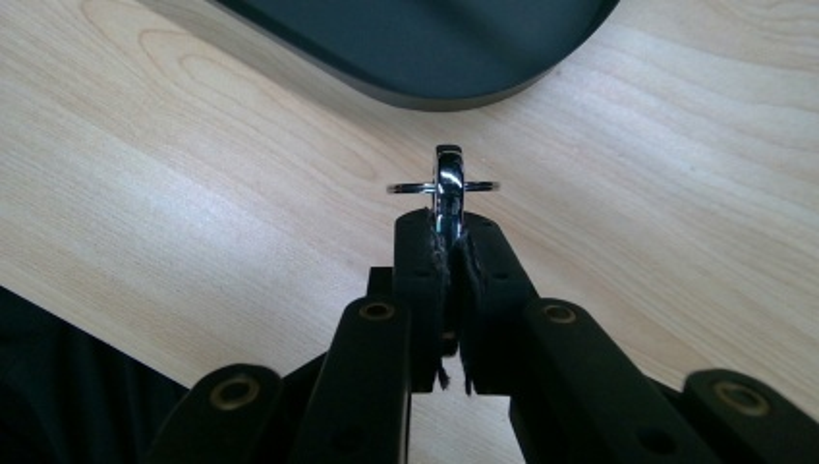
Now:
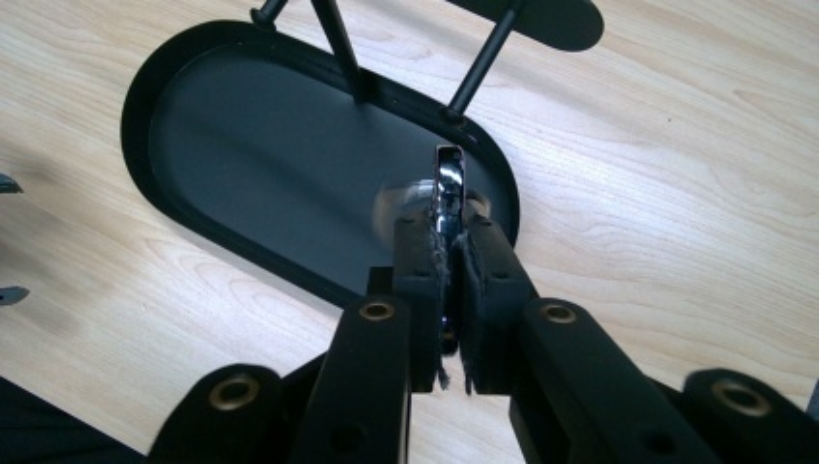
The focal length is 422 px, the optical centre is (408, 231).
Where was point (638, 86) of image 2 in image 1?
out of view
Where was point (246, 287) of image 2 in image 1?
[167, 43]
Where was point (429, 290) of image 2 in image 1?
on the gripper
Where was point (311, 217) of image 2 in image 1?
out of view
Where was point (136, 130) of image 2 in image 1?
out of view
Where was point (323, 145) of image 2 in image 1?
out of view
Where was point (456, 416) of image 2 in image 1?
hidden
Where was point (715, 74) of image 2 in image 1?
out of view
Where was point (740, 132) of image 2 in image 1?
out of view
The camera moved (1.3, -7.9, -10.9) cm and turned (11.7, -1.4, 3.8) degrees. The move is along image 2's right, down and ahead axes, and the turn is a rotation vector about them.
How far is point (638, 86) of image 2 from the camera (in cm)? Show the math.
Same point in image 1: out of view, so can't triangulate
Depth ≈ 31.2 cm
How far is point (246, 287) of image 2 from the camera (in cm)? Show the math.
Same point in image 1: (167, 43)
Lens distortion: small
Corrected for the turn = (167, 43) rotated by (-11.7, 1.4, -3.8) degrees = (186, 155)
Disparity in y = 155 − 287 = -132 px
Pixels from centre = 155 − 231 = -76 px
Depth = (focal length × move down − pixels from centre × move ahead) ÷ disparity = (422 × (-7.9) − (-76) × (-10.9)) ÷ (-132) = (-3333.8 − 828.4) ÷ (-132) = -4162.2 ÷ (-132) = 31.5 cm
